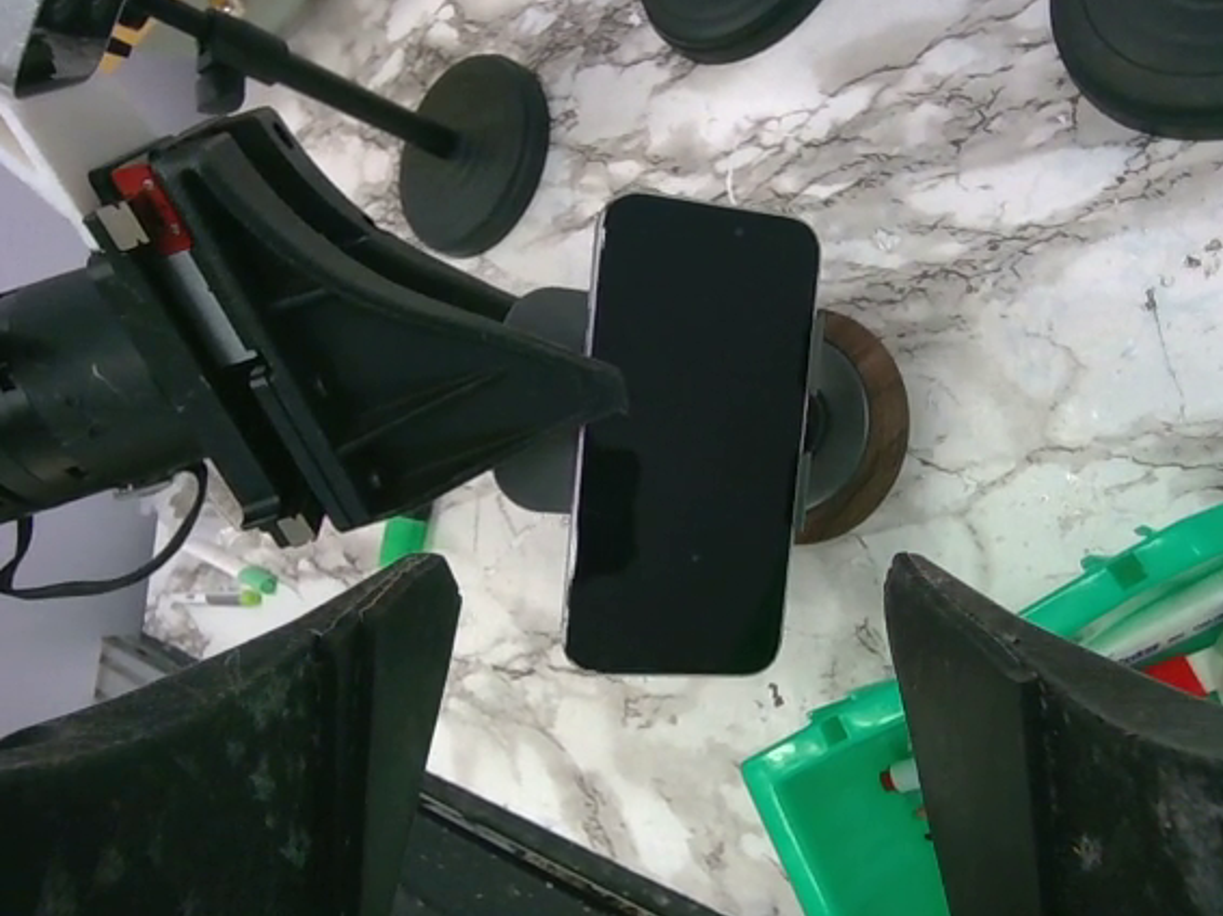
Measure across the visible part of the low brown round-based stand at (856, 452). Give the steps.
Actual size: about 7.6 cm
Edges: (848, 533), (869, 331)
Size in pixels = sqrt((869 - 848)^2 + (533 - 331)^2) = 203 px
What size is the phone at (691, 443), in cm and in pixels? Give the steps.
Actual size: about 14.6 cm
Edges: (673, 673), (710, 205)
Size in pixels = sqrt((710 - 673)^2 + (673 - 205)^2) = 469 px
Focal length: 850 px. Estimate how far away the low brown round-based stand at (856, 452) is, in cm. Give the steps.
Distance = focal length * actual size / size in pixels = 850 * 7.6 / 203 = 31.8 cm
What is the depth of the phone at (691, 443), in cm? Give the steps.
Distance = focal length * actual size / size in pixels = 850 * 14.6 / 469 = 26.5 cm
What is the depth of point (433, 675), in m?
0.136
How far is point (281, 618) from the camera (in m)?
0.558
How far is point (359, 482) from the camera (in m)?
0.222
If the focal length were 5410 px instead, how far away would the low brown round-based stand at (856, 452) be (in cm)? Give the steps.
Distance = focal length * actual size / size in pixels = 5410 * 7.6 / 203 = 202.5 cm
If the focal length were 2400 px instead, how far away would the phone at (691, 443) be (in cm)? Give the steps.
Distance = focal length * actual size / size in pixels = 2400 * 14.6 / 469 = 74.7 cm
